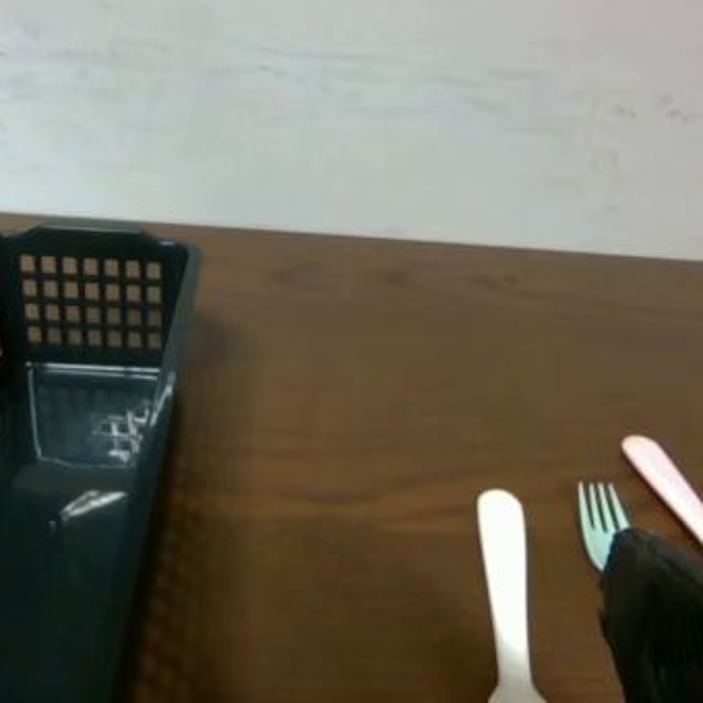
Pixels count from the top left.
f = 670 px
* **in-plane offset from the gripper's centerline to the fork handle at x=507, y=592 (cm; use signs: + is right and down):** [+9.8, +15.8]
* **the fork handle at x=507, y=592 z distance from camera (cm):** 29.5
